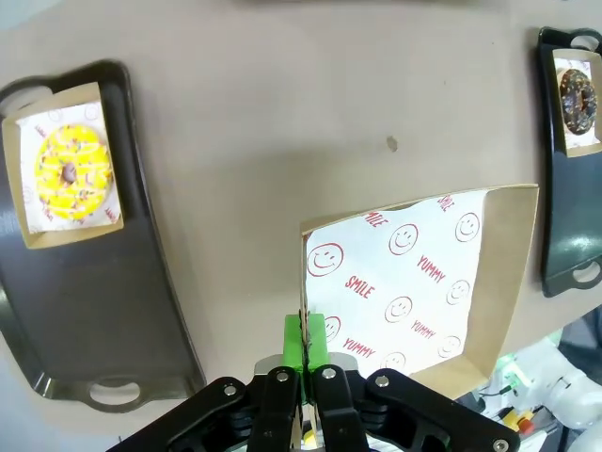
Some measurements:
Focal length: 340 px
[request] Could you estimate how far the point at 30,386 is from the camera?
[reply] 34.1 cm
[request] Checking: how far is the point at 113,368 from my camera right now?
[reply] 37.4 cm
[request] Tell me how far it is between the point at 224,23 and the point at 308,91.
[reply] 11.3 cm
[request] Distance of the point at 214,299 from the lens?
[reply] 36.8 cm
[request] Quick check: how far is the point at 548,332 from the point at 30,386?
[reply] 84.1 cm
